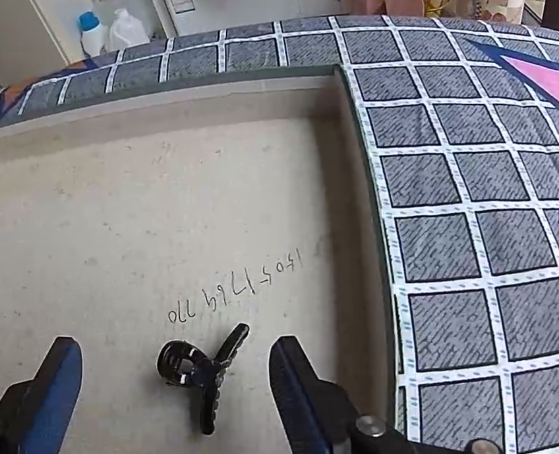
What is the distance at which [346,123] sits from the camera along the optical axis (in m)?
0.205

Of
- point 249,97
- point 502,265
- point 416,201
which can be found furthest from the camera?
point 249,97

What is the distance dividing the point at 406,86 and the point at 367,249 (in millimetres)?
131

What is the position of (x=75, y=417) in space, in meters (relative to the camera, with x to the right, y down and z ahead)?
(-0.083, 0.082, 0.148)

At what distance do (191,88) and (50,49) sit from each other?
99.3cm

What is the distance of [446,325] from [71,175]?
22.1 cm

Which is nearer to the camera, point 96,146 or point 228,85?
point 228,85

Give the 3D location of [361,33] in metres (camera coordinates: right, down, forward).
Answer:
(0.066, -0.139, 0.277)

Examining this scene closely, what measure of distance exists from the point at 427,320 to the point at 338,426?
0.321 feet

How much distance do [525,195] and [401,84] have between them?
0.339 ft

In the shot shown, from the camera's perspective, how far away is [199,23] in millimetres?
1245

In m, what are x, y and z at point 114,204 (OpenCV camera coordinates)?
(-0.088, -0.013, 0.212)

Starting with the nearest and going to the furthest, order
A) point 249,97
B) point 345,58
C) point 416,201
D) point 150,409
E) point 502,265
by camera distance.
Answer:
point 150,409 → point 502,265 → point 416,201 → point 249,97 → point 345,58

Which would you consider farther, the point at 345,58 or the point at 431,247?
the point at 345,58

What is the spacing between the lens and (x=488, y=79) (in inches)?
9.62

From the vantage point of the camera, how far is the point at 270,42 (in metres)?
0.281

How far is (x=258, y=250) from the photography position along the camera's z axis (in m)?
0.187

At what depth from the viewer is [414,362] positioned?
0.511 ft

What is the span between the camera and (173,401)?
0.150 meters

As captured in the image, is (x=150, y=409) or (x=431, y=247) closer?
(x=150, y=409)

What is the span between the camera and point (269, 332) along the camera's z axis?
0.541 ft

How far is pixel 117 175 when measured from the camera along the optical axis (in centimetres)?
22.4

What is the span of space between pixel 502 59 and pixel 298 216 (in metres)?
0.207
